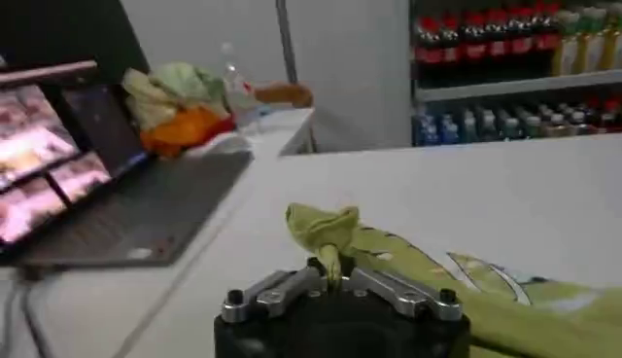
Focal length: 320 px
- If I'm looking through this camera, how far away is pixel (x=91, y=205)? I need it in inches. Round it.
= 22
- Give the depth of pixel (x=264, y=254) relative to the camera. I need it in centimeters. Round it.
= 39
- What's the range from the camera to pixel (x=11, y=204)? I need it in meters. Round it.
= 0.47
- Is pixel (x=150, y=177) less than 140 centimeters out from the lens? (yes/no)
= yes
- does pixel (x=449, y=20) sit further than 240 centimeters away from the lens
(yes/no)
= no
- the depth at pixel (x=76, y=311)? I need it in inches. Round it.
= 13
